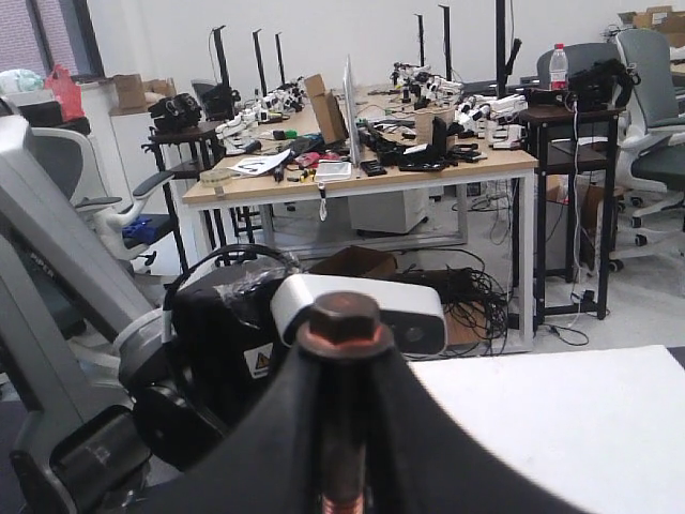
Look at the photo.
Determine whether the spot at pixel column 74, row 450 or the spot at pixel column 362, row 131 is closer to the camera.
spot at pixel column 74, row 450

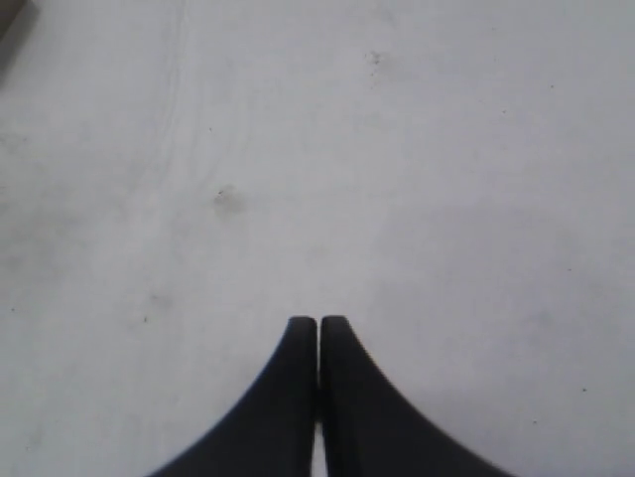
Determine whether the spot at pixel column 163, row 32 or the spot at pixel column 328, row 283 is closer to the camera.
spot at pixel column 328, row 283

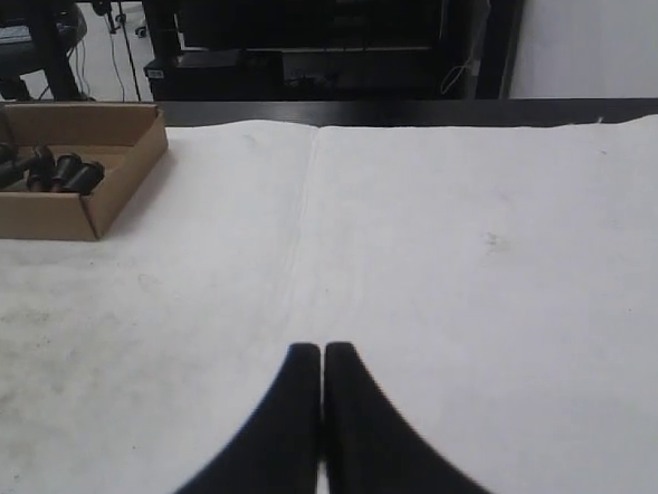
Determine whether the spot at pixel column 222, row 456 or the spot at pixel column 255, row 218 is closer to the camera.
spot at pixel column 222, row 456

